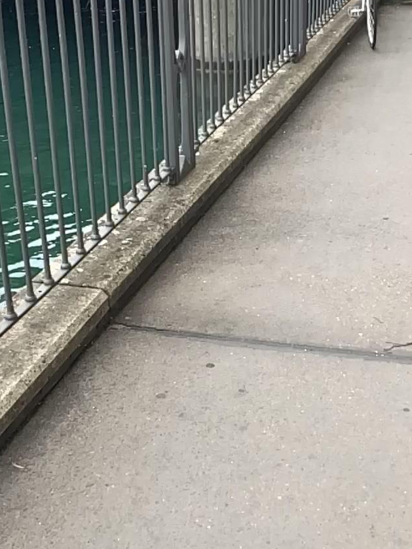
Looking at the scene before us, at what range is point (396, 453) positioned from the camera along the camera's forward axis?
2609mm

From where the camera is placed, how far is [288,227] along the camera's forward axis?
4.04m

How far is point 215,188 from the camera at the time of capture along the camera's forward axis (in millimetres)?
4528

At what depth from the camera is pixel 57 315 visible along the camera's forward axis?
3.01 metres

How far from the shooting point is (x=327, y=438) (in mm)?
2679

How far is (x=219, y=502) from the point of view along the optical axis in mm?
2436

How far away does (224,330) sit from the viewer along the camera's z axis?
3.26 m

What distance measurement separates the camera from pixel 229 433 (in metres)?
2.72

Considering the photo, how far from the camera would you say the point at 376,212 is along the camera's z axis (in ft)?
13.6
